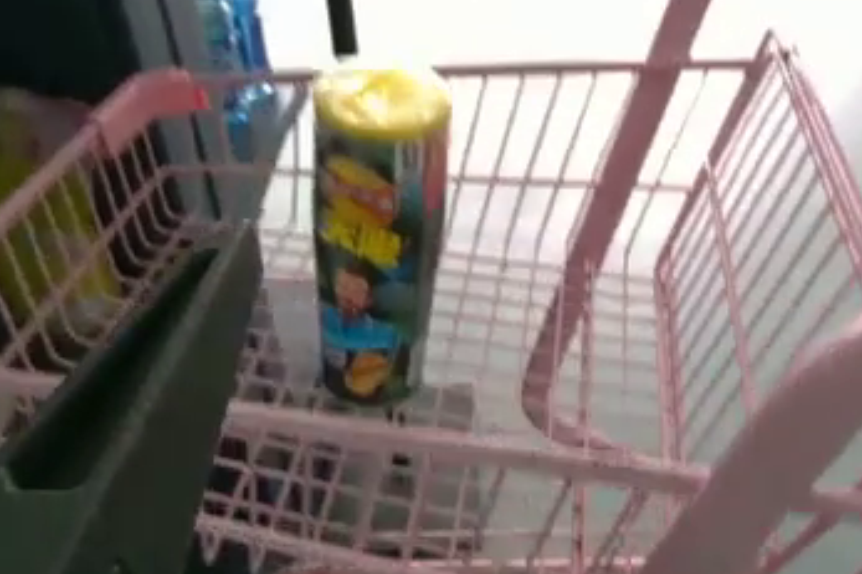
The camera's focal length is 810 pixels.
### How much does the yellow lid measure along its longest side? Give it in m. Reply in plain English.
The longest visible dimension of the yellow lid is 0.064 metres.

